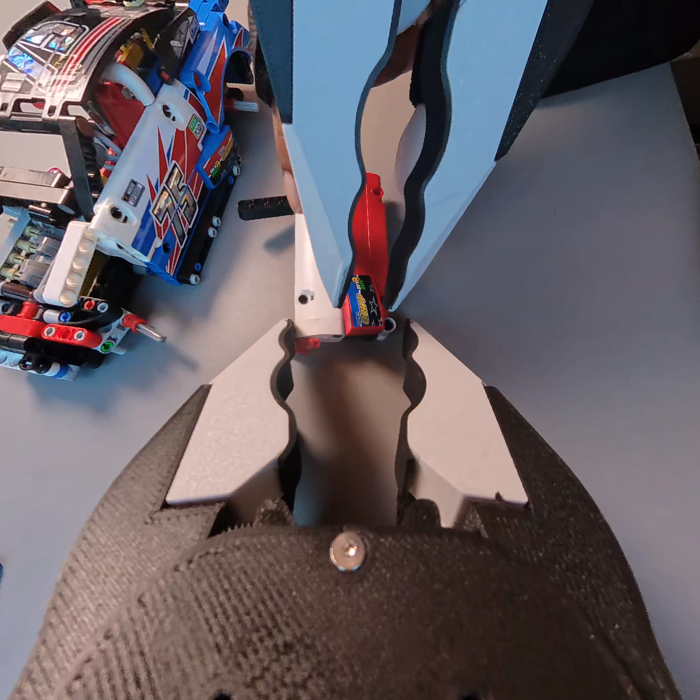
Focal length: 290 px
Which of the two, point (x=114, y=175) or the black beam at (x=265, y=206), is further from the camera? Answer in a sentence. The black beam at (x=265, y=206) is further.
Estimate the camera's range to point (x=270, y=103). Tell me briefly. 11.5 centimeters from the camera.
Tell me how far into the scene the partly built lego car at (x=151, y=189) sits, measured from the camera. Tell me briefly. Somewhere near 14.4 centimeters.
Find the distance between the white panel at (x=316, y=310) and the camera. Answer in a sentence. The camera is 14.0 centimeters from the white panel at (x=316, y=310).
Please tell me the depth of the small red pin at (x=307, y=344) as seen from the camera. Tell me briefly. 14.1 centimeters from the camera.
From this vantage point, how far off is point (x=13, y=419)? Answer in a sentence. I'd estimate 15.5 centimeters.
